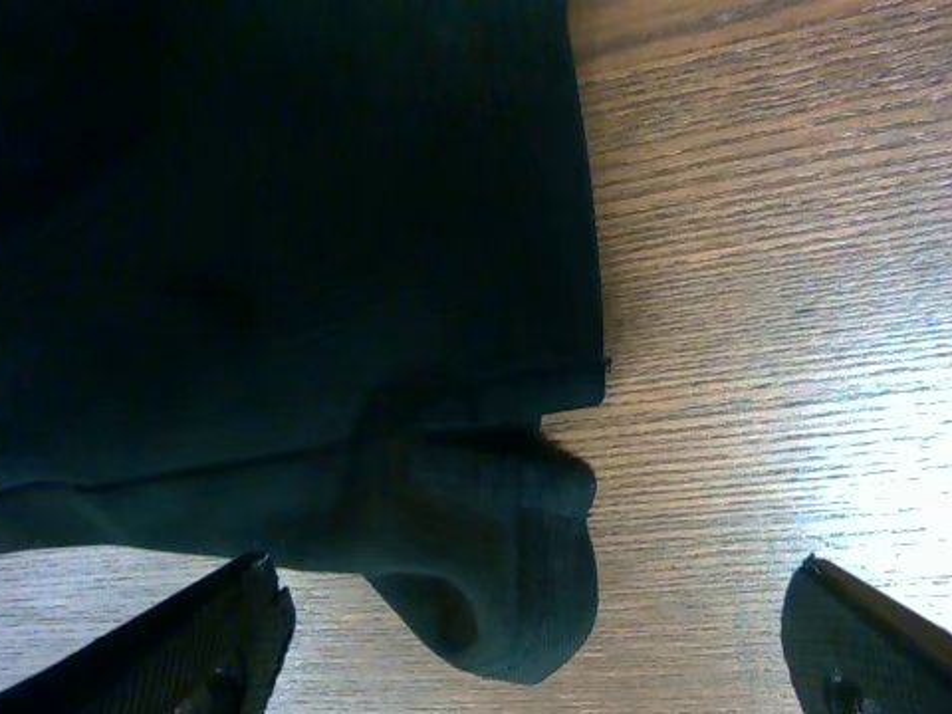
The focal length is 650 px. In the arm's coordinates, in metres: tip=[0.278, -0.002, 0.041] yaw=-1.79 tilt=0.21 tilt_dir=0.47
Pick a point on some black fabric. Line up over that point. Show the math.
Black fabric: at (256, 324)
Going straight down, the gripper lands at: (567, 450)
Error right in the image ≈ -0.070 m
Error up in the image ≈ 0.028 m
Image right, in the arm's axes = (cos(yaw), sin(yaw)) = (cos(-1.79), sin(-1.79)) = (-0.217, -0.976)
Image up, in the arm's axes = (-sin(yaw), cos(yaw)) = (0.976, -0.217)
Move = error right × image right + error up × image up = -0.070 × (-0.217, -0.976) + 0.028 × (0.976, -0.217) = (0.043, 0.062) m
New position = tip + move = (0.278, -0.002) + (0.043, 0.062) = (0.321, 0.060) m
Distance to move = √(0.043² + 0.062²) = 0.075 m
Lined up before the move (within 0.02 m)? 0.075 ≥ 0.02, so no
